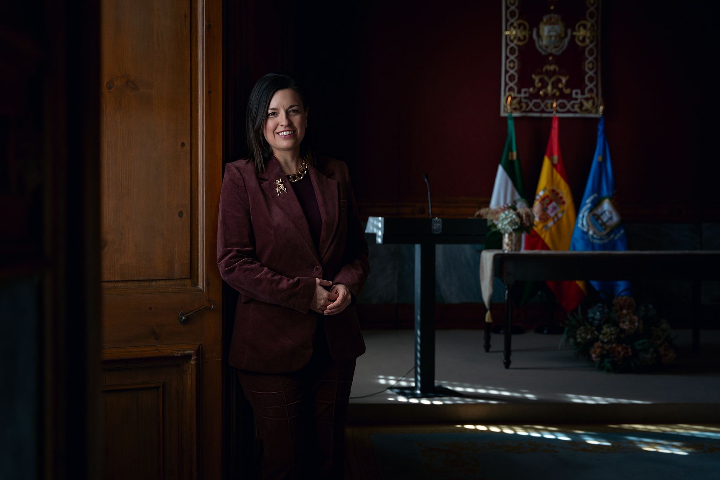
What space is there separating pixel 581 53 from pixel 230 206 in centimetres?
460

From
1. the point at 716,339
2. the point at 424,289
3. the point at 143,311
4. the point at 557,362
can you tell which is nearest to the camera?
the point at 143,311

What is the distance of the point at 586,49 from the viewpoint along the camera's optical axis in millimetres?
5293

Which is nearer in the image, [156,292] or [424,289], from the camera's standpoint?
[156,292]

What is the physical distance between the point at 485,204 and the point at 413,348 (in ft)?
5.29

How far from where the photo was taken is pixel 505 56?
17.2ft

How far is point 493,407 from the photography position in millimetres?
3016

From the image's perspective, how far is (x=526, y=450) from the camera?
2.62 meters

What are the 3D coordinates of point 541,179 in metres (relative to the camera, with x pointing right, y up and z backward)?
(1.63, 0.54, -5.15)

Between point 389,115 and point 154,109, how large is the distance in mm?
3640

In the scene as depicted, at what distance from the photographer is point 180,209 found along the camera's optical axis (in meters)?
1.76

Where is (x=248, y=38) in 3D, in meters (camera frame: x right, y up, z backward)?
(-0.40, 0.72, -2.04)

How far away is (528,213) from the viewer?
415 centimetres

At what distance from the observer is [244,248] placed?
5.69 ft

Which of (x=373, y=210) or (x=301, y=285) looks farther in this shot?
(x=373, y=210)

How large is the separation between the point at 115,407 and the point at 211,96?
966 millimetres

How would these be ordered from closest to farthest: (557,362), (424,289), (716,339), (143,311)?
(143,311), (424,289), (557,362), (716,339)

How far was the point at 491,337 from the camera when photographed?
4867mm

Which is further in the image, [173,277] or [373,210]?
[373,210]

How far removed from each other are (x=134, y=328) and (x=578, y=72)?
486cm

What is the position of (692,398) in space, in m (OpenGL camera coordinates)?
(1.79, -0.85, -3.10)

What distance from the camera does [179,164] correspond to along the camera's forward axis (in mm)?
1754

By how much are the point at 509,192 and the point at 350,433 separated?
9.77 ft
